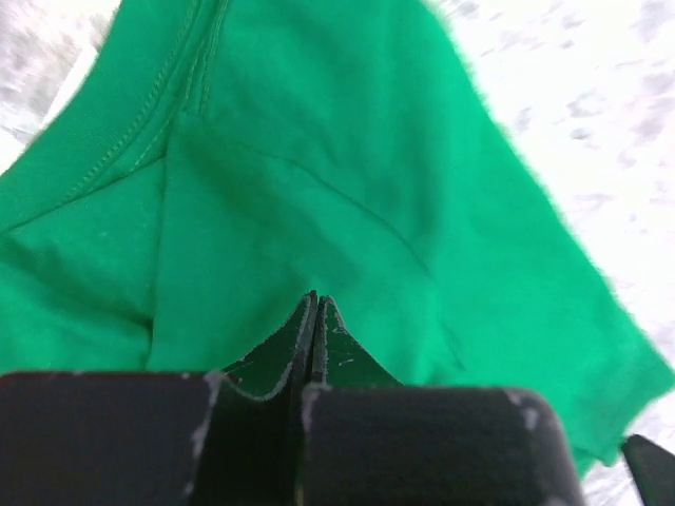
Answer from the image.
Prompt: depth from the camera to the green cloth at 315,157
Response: 167 mm

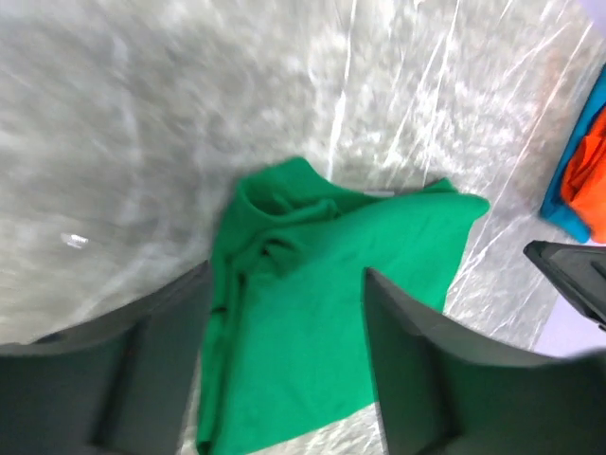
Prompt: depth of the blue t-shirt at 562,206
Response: 480 mm

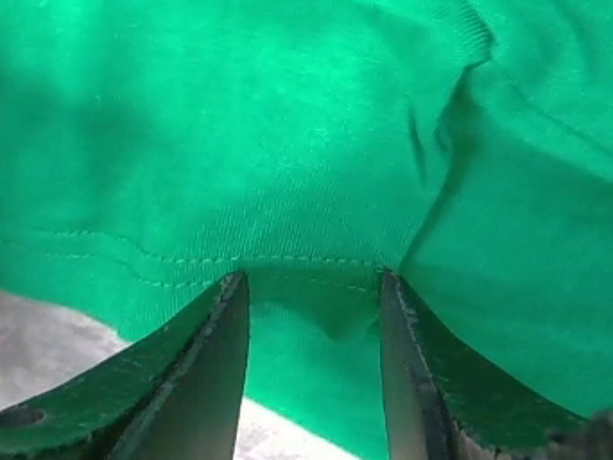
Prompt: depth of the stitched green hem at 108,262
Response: 185 mm

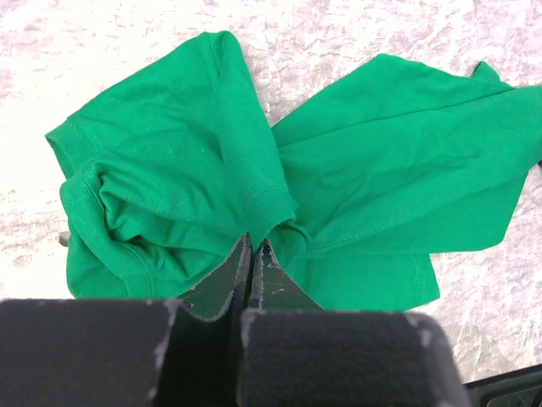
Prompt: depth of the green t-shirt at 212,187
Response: 256 mm

